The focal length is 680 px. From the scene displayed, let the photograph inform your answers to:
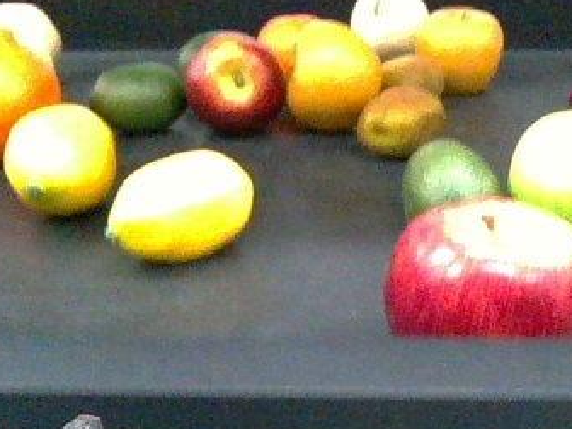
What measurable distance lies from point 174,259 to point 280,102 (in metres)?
0.237

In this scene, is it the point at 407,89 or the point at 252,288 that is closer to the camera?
the point at 252,288

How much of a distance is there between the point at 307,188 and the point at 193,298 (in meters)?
0.154

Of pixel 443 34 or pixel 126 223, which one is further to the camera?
pixel 443 34

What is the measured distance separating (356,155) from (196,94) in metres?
0.141

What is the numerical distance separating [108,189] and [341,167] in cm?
16.8

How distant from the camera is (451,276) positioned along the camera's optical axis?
24.0cm

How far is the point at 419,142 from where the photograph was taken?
520mm

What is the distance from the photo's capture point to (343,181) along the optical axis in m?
0.489

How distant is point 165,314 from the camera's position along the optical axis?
1.127ft

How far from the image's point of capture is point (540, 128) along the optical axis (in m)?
0.377

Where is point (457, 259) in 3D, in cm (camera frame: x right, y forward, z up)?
(6.2, 24.4, -1.6)

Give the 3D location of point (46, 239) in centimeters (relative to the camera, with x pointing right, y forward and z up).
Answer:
(-14.4, 42.3, -1.6)

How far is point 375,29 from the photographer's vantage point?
27.79 inches

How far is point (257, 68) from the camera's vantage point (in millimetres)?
568

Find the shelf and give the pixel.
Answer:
(336, 360)

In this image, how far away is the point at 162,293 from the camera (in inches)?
14.19
